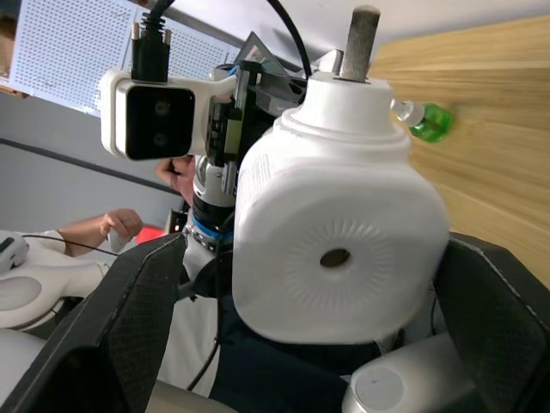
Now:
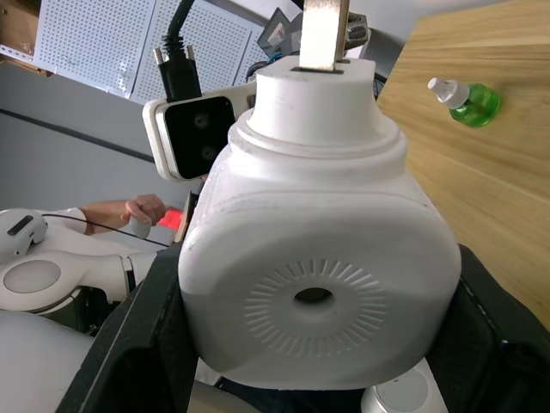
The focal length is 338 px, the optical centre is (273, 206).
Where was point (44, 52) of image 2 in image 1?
[20, 74]
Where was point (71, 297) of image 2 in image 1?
[53, 311]
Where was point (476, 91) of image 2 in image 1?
[430, 110]
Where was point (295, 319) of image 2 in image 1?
moved
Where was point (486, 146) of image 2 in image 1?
[441, 159]
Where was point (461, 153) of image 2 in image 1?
[420, 166]
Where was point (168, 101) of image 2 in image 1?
moved
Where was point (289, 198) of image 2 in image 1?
moved
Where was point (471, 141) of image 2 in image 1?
[428, 155]
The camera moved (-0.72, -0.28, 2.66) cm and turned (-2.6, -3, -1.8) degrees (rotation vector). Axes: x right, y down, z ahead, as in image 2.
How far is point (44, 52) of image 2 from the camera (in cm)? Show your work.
Same point in image 1: (20, 74)
Lens distortion: small
With the camera's turn undone = (20, 74) rotated by (2.6, 3, 1.8) degrees = (47, 54)
Parallax in x = 47 - 44 = 3 px, too small to triangulate
Estimated depth ≈ 129.8 cm
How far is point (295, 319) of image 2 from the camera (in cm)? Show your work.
Same point in image 1: it moved, so can't triangulate
Estimated depth ≈ 7.3 cm
